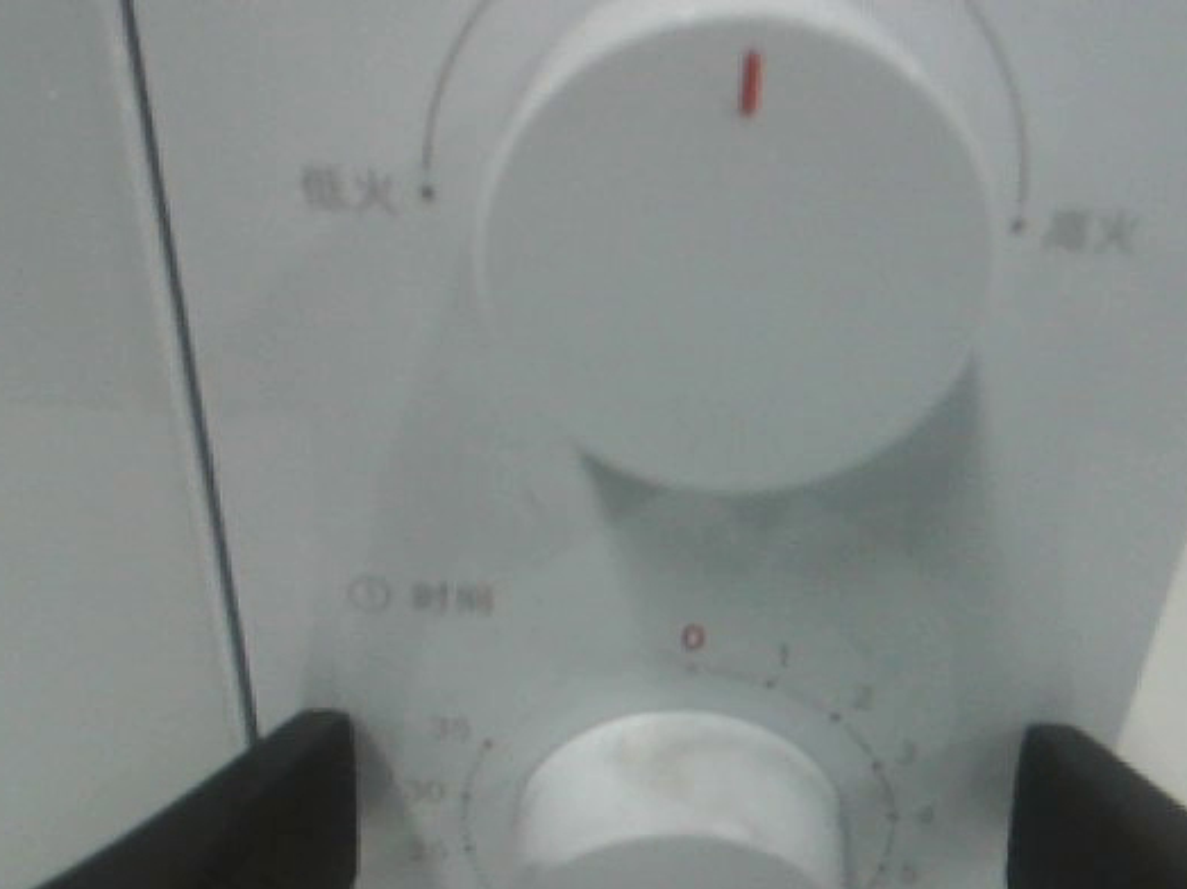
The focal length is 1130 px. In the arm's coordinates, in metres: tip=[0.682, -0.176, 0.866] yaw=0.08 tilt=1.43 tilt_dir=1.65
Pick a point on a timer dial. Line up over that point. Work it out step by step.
Timer dial: pixel (670, 874)
Going straight down, the gripper lands at: (698, 799)
Gap right in the picture ≈ -0.003 m
Gap up in the picture ≈ -0.011 m
Picture right, in the arm's axes = (cos(yaw), sin(yaw)) = (cos(0.08), sin(0.08)) = (0.997, 0.080)
Picture up, in the arm's axes = (-sin(yaw), cos(yaw)) = (-0.080, 0.997)
Move = gap right × picture right + gap up × picture up = -0.003 × (0.997, 0.080) + (-0.011) × (-0.080, 0.997) = (-0.002, -0.011) m
New position = tip + move = (0.682, -0.176) + (-0.002, -0.011) = (0.680, -0.187) m
Length of the move = √((-0.002)² + (-0.011)²) = 0.011 m
Lined up before the move (within 0.02 m)? 0.011 < 0.02, so yes
